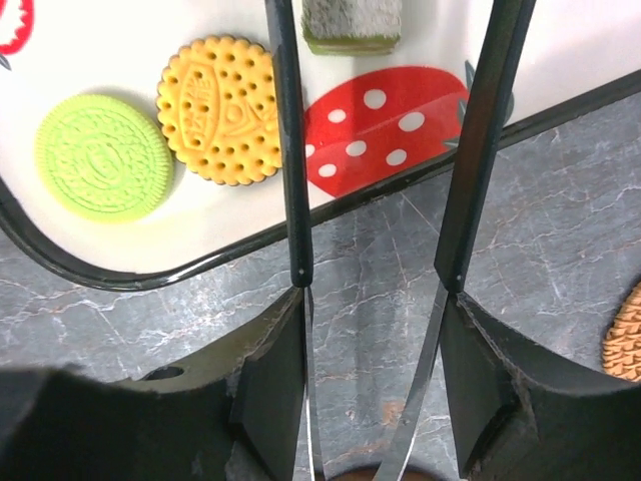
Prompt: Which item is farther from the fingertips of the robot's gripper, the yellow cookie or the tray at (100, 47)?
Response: the tray

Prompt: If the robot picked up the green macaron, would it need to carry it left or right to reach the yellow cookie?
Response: right

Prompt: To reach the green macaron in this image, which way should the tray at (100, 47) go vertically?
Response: down

